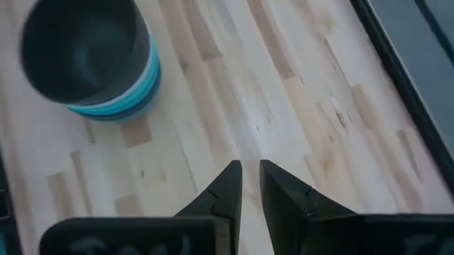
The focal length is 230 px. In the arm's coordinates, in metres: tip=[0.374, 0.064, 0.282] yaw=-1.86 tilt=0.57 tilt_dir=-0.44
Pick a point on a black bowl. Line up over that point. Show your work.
Black bowl: pixel (78, 46)
Spot straight below the gripper: (217, 173)
Error right in the image ≈ -0.203 m
Error up in the image ≈ 0.172 m
Image right, in the arm's axes = (cos(yaw), sin(yaw)) = (cos(-1.86), sin(-1.86)) = (-0.285, -0.958)
Image up, in the arm's axes = (-sin(yaw), cos(yaw)) = (0.958, -0.285)
Move = error right × image right + error up × image up = -0.203 × (-0.285, -0.958) + 0.172 × (0.958, -0.285) = (0.223, 0.145) m
Goal = tip + move = (0.374, 0.064) + (0.223, 0.145) = (0.597, 0.209) m
Length of the move = √(0.223² + 0.145²) = 0.266 m
Lined up before moving (within 0.02 m)? 0.266 ≥ 0.02, so no
